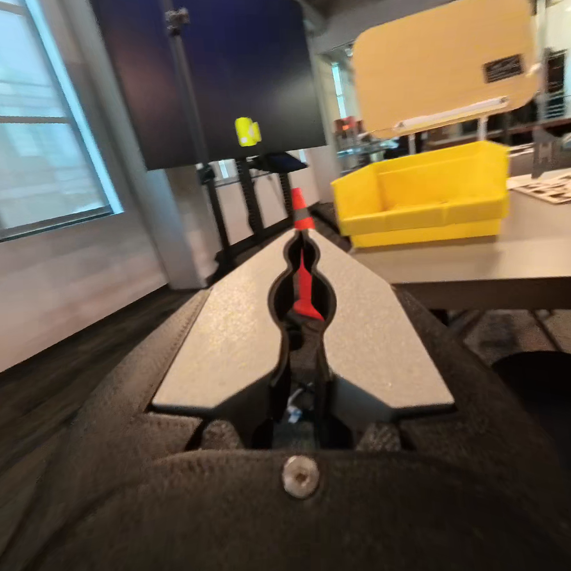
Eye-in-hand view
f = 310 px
1. How distant is the orange cone at (302, 210) from the tabletop at (558, 249)? Give it in inches. Return JSON.
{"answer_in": 55.6}
2. From the viewpoint of this shot, is the orange cone at (302, 210) under 120 inches away? Return JSON.
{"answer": true}
3. What depth would a depth sensor at the camera report for the spot at pixel (44, 163)? Give it in inches. Return JSON.
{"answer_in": 85.1}
